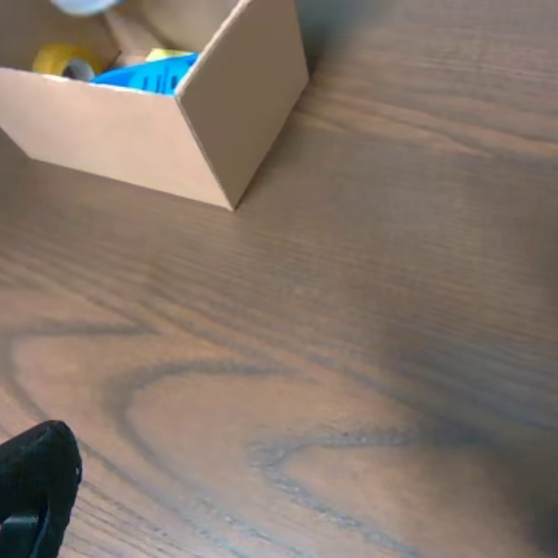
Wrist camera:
In the frame, is the box at (x=180, y=144) to the right or to the left of the tape roll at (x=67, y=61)? right
Along the gripper's pointing axis, does a displacement of 500 millimeters leave the fingertips short of the plane level with the tape roll? Yes or no? No
